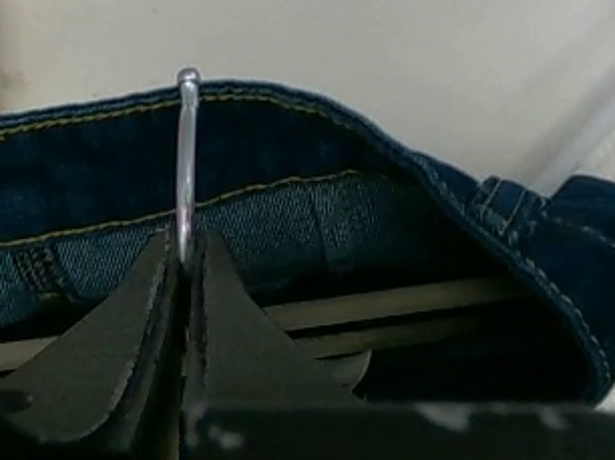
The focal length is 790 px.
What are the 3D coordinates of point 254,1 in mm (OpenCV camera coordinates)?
(-37, -159, 538)

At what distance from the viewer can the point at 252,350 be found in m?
0.090

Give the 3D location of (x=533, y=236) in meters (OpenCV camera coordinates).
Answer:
(0.054, 0.001, 0.197)

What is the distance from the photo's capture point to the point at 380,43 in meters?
0.562

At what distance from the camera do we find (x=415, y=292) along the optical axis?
0.681 feet

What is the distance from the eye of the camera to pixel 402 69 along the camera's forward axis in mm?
566

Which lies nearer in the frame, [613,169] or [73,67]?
[73,67]

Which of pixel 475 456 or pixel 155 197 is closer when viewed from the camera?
pixel 475 456

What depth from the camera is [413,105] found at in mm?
567

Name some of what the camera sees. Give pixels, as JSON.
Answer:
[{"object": "hanger", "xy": [183, 167]}]

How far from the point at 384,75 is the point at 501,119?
92 millimetres

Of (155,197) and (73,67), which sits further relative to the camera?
(73,67)

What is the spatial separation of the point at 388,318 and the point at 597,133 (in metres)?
0.334

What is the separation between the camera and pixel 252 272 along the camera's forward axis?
0.211m

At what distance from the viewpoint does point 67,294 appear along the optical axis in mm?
207

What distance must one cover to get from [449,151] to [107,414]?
1.712 feet

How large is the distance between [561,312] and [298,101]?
0.082 meters

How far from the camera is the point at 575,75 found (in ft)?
1.972
